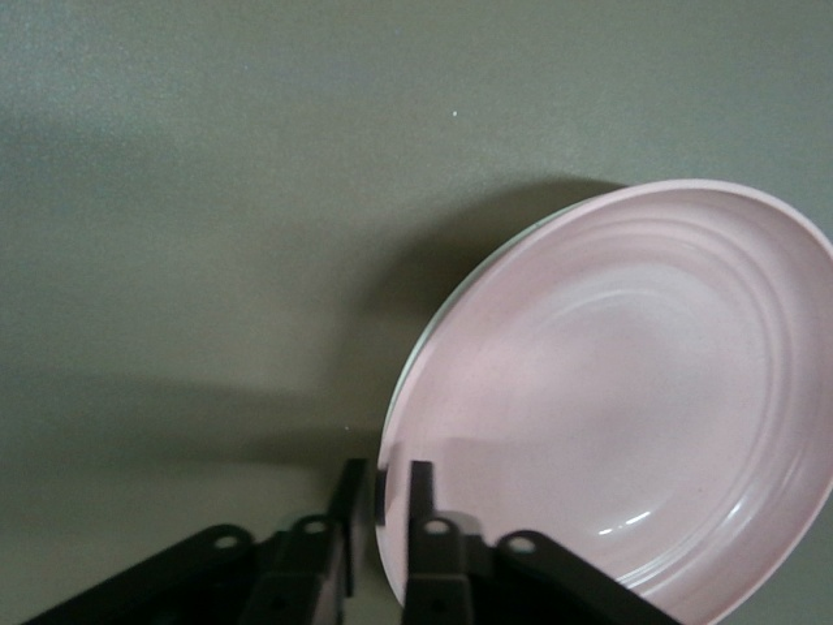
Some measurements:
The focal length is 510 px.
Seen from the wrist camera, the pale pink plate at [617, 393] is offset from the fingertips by 3in to the right.
